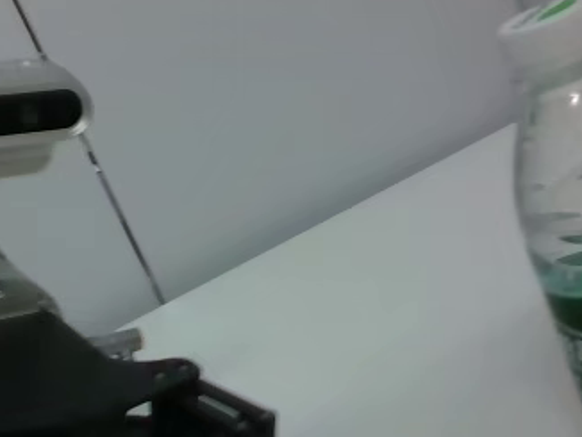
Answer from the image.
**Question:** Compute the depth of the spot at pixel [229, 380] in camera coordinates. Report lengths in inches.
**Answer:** 25.7 in.

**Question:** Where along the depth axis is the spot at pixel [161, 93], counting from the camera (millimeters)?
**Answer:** 836 mm.

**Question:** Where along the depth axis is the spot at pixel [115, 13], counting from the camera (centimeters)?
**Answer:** 81.3 cm.

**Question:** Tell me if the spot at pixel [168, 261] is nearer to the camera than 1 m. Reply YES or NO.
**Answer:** YES.

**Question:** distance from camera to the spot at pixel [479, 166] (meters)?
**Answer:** 0.854 m.

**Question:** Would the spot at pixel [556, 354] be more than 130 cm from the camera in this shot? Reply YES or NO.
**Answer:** NO.

